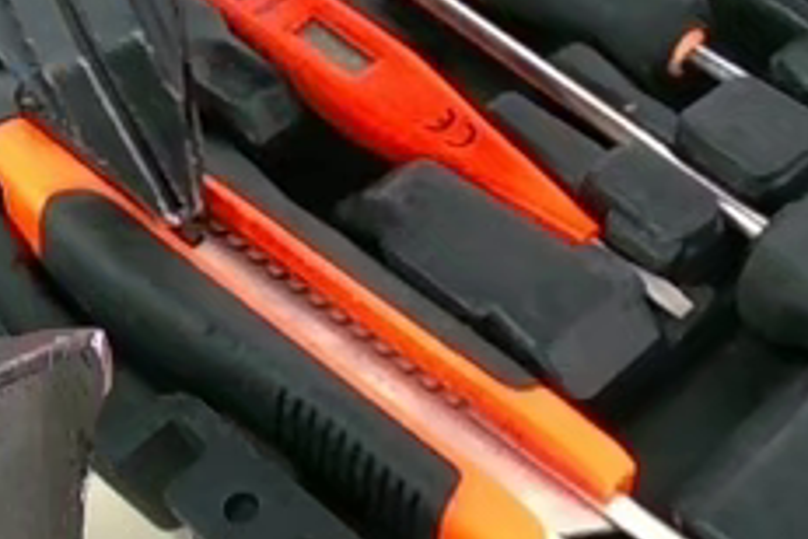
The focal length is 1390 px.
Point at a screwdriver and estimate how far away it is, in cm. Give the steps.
Location: (355, 71)
Opposite edges: (350, 139), (417, 54)
Size in pixels = √((417 − 350)² + (139 − 54)²) = 108 px
Real size ≈ 1.9 cm
Depth = focal length × real size ÷ size in pixels = 1390 × 1.9 ÷ 108 = 24.5 cm
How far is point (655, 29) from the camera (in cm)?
23.7
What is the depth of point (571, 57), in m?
0.240
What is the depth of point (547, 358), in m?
0.199
